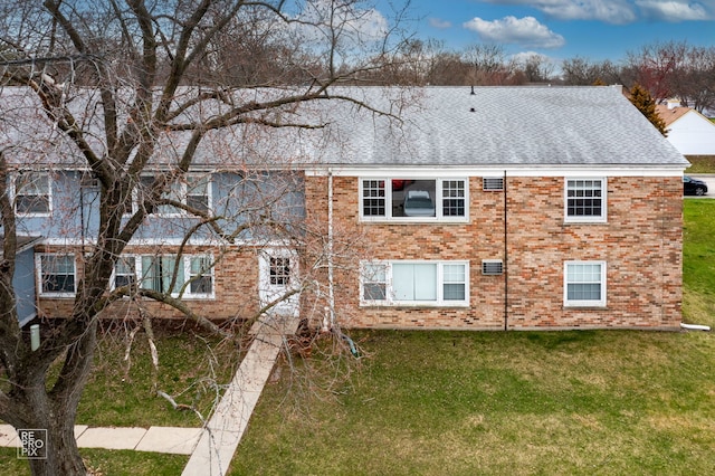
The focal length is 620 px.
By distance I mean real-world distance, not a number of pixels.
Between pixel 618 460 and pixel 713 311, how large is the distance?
9.40 metres

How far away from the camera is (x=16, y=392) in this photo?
848cm

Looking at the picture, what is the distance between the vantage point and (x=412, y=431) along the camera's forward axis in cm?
1145

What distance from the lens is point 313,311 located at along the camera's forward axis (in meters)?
7.46

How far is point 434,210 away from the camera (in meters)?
16.5

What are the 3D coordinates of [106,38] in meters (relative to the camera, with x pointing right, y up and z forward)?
(-3.96, 3.15, 9.83)

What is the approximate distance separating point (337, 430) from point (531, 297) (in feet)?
23.9

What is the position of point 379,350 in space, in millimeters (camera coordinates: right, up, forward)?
(533, -2746, 15234)

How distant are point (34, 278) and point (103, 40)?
388 inches

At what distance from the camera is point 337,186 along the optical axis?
16.3 m

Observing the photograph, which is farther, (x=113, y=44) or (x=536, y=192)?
(x=536, y=192)

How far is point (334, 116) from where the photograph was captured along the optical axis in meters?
18.0

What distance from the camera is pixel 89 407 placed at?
12.3m

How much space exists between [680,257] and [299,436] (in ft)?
36.5

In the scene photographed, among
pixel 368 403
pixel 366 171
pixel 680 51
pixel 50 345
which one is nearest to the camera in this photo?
pixel 50 345

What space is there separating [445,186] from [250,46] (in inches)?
271

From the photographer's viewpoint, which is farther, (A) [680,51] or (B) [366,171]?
(A) [680,51]

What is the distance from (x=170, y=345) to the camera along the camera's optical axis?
15.4 metres

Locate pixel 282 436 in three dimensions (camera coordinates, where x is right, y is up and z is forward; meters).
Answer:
(-1.36, -3.58, 11.25)

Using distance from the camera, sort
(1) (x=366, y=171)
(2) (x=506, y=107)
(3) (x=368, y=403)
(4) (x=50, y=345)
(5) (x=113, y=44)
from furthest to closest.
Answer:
1. (2) (x=506, y=107)
2. (1) (x=366, y=171)
3. (3) (x=368, y=403)
4. (5) (x=113, y=44)
5. (4) (x=50, y=345)

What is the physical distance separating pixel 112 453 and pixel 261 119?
6272 millimetres

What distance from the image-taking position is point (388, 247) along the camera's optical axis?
16484 mm

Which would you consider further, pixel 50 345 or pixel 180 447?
pixel 180 447
